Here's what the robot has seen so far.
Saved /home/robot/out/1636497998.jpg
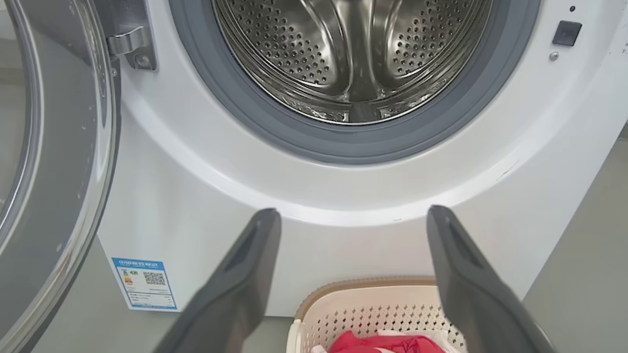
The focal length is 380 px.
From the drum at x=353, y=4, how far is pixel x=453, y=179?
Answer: roughly 34.4 cm
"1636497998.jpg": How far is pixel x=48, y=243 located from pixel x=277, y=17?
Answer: roughly 48.2 cm
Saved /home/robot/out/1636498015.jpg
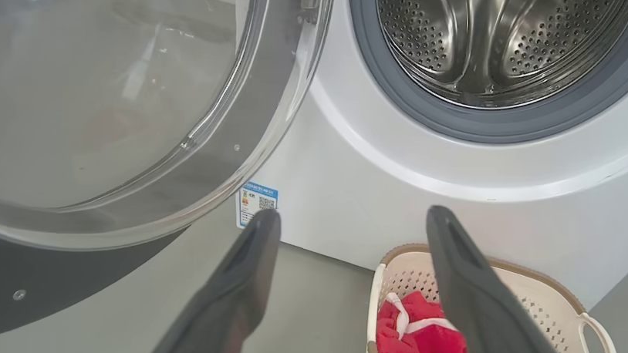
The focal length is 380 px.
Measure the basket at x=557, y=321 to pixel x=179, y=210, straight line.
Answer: roughly 53.6 cm
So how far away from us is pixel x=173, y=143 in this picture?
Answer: roughly 32.5 cm
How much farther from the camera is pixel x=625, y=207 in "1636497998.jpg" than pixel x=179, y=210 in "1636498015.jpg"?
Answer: 62.3 cm
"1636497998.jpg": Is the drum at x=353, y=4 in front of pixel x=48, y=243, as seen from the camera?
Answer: no
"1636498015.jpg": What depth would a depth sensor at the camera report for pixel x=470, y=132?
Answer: roughly 46.3 cm
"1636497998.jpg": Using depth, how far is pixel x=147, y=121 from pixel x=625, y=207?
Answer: roughly 107.3 cm
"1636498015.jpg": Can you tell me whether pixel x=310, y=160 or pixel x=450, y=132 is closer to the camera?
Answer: pixel x=450, y=132
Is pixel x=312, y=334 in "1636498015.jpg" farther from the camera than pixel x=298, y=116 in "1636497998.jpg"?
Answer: yes
